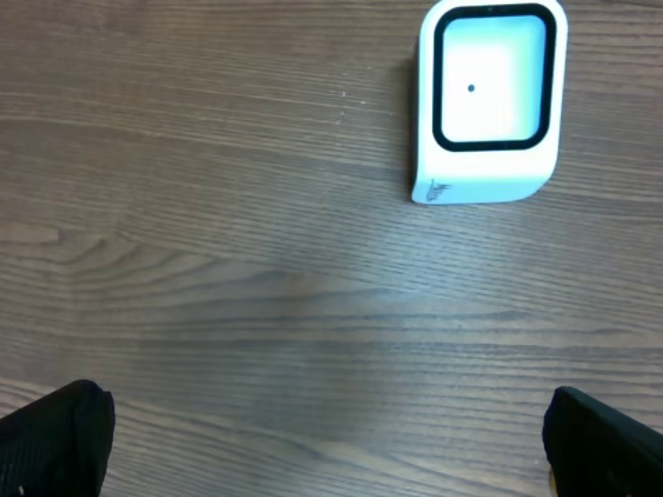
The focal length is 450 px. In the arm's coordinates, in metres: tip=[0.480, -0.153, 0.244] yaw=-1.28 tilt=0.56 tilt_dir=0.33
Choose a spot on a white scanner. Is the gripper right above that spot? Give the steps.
White scanner: pixel (488, 101)
Spot straight below the gripper: (331, 329)
Gap right in the picture ≈ 0.095 m
Gap up in the picture ≈ 0.145 m
Picture right, in the arm's axes = (cos(yaw), sin(yaw)) = (cos(-1.28), sin(-1.28)) = (0.287, -0.958)
Picture up, in the arm's axes = (-sin(yaw), cos(yaw)) = (0.958, 0.287)
Move = gap right × picture right + gap up × picture up = 0.095 × (0.287, -0.958) + 0.145 × (0.958, 0.287) = (0.166, -0.049) m
New position = tip + move = (0.480, -0.153) + (0.166, -0.049) = (0.646, -0.202) m
Length of the move = √(0.166² + (-0.049)²) = 0.173 m
Lined up (within 0.02 m)? 0.173 ≥ 0.02, so no
